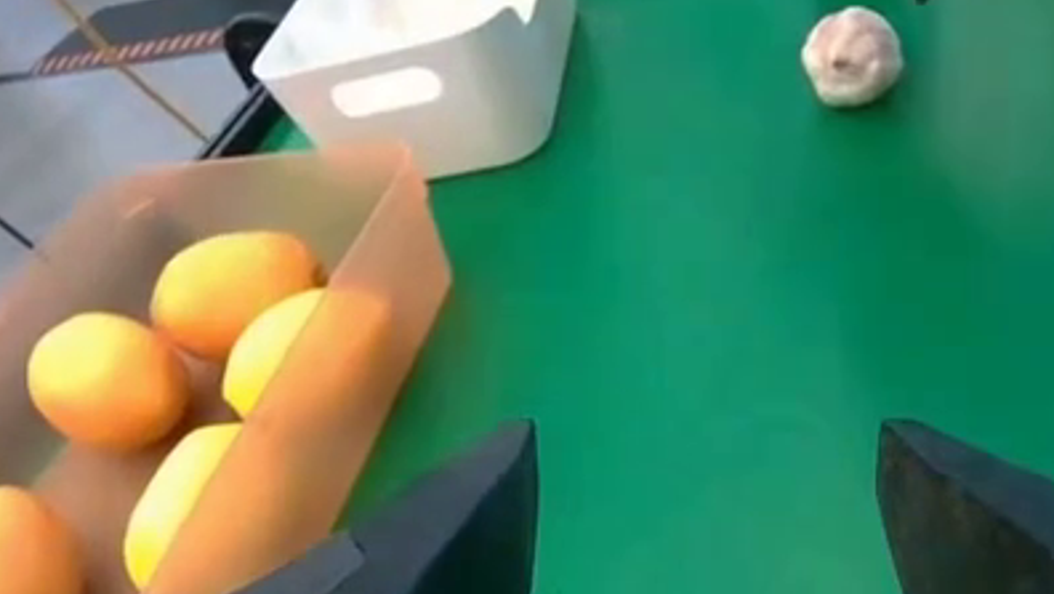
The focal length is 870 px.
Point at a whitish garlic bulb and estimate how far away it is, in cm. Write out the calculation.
Location: (853, 57)
Edges: (833, 13), (873, 101)
Apparent size = √((873 - 833)² + (101 - 13)²) = 97 px
Physical size ≈ 4.4 cm
Depth = focal length · physical size / apparent size = 870 · 4.4 / 97 = 39.5 cm
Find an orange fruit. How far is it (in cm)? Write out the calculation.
Location: (107, 376)
Edges: (53, 327), (160, 434)
Apparent size = √((160 - 53)² + (434 - 327)²) = 151 px
Physical size ≈ 6.5 cm
Depth = focal length · physical size / apparent size = 870 · 6.5 / 151 = 37.5 cm
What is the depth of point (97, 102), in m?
3.156
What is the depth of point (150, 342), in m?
0.366
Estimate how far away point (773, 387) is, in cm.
31.4
